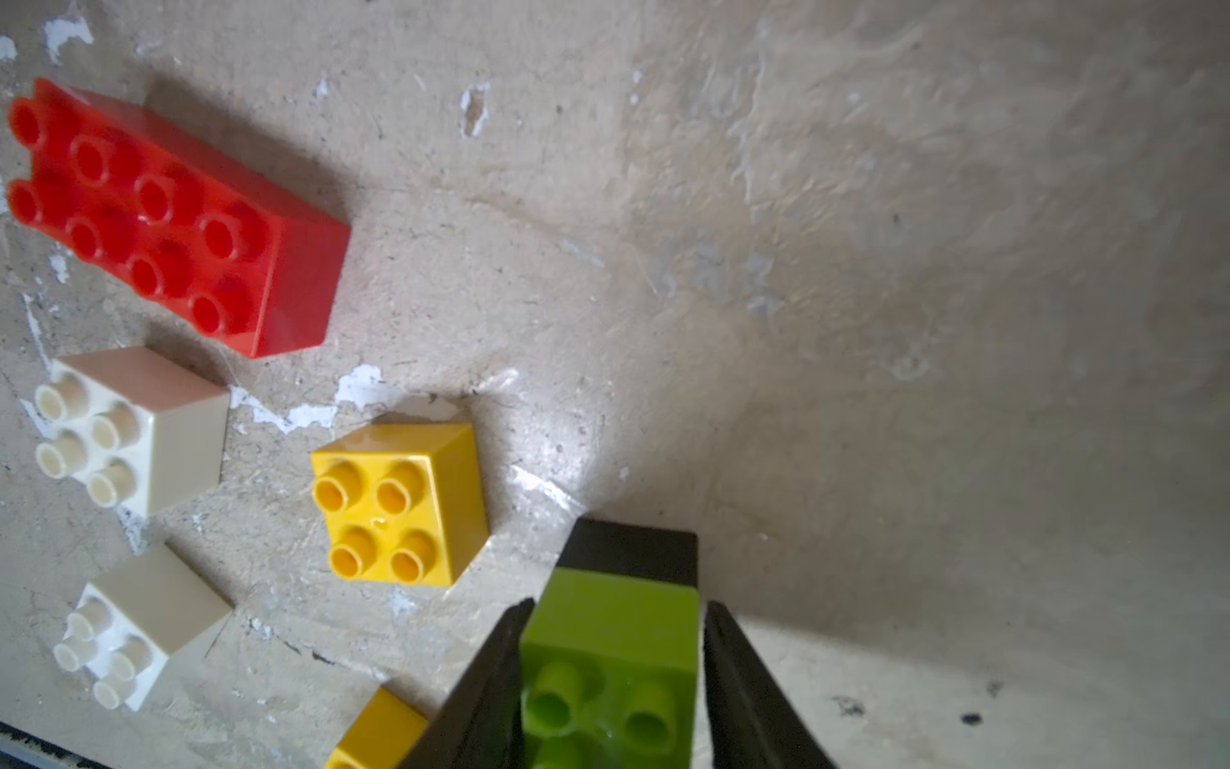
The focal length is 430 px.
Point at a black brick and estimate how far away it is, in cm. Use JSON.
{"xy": [633, 542], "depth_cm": 10.4}
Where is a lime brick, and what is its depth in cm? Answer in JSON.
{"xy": [608, 639], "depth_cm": 7.8}
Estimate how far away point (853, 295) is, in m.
0.089
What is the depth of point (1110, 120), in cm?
7.5
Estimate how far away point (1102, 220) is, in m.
0.079
